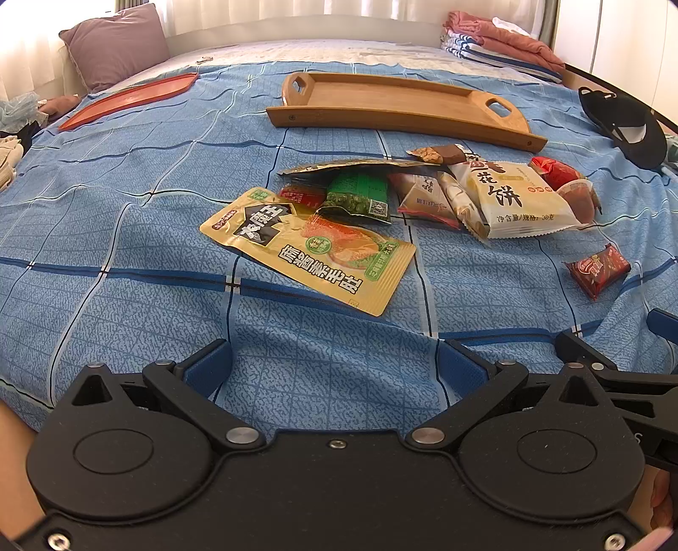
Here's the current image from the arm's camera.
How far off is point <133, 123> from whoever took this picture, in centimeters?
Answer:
40.9 centimeters
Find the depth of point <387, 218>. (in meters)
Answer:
0.213 meters
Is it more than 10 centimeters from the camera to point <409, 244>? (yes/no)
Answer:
yes
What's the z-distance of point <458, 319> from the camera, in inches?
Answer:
6.4 inches
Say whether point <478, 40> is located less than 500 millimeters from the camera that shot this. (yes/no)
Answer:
no
